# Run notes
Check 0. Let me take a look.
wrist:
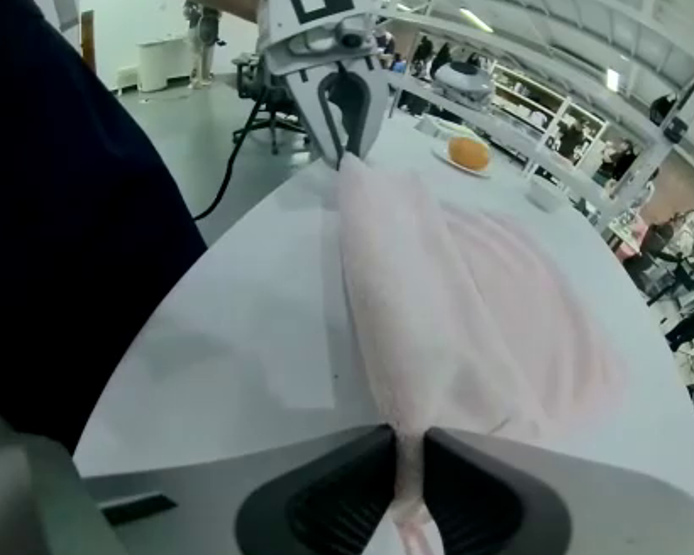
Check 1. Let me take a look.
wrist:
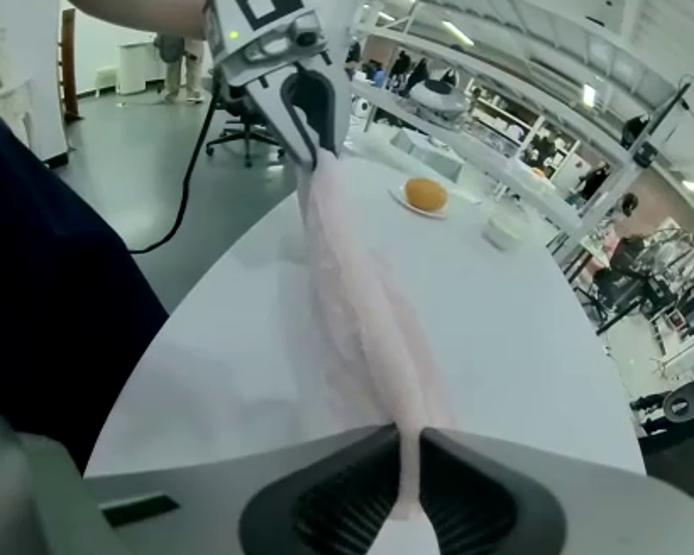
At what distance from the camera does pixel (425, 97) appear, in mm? Somewhere near 1309 mm.
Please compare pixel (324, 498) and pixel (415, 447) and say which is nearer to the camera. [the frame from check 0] Pixel (324, 498) is closer.
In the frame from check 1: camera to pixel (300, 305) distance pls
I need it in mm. Around 286 mm.
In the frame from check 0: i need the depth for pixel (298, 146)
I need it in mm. It's about 2175 mm away.
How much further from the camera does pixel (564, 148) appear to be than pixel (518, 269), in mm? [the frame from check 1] Something like 3441 mm.
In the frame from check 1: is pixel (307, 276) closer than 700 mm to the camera yep
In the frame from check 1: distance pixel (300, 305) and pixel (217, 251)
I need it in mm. Just about 1276 mm.
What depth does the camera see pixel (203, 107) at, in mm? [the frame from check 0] Somewhere near 2710 mm.
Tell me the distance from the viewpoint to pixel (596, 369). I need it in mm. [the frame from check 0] Estimated at 174 mm.
